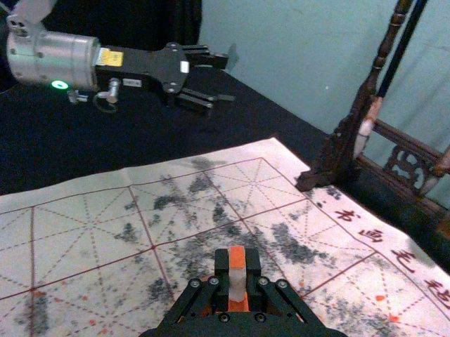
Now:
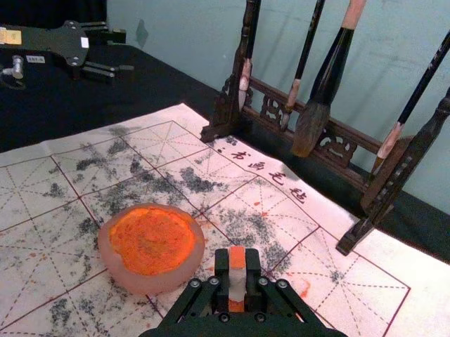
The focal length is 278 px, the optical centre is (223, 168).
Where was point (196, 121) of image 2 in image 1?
[289, 161]
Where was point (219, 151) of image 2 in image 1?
[319, 205]
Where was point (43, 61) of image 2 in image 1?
[139, 85]
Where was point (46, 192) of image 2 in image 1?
[119, 233]
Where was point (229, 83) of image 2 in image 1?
[344, 124]
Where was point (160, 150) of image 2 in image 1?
[248, 195]
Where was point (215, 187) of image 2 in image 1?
[317, 257]
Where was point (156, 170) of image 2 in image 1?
[243, 223]
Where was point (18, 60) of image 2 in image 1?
[115, 83]
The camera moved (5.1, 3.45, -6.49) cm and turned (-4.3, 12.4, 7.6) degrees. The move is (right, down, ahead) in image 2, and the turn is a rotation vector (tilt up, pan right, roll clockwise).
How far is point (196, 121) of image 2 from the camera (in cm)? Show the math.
Match in image 1: (289, 161)
Lens distortion: small
Without the rotation = (289, 161) rotated by (4.3, -12.4, -7.6) degrees = (225, 136)
Parallax in x = 225 - 196 = 29 px
Pixels from centre = 225 - 223 = 2 px
Depth = (focal length × move right - pixels from centre × move ahead) / parallax = (278 × 5.1 - 2 × (-6.49)) / 29 = (1417.8 - (-12.98)) / 29 = 1430.78 / 29 = 49.3 cm
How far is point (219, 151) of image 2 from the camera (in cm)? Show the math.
Match in image 1: (319, 205)
Lens distortion: small
Without the rotation = (319, 205) rotated by (4.3, -12.4, -7.6) degrees = (258, 174)
Parallax in x = 258 - 219 = 39 px
Pixels from centre = 258 - 223 = 35 px
Depth = (focal length × move right - pixels from centre × move ahead) / parallax = (278 × 5.1 - 35 × (-6.49)) / 39 = (1417.8 - (-227.15)) / 39 = 1644.95 / 39 = 42.2 cm
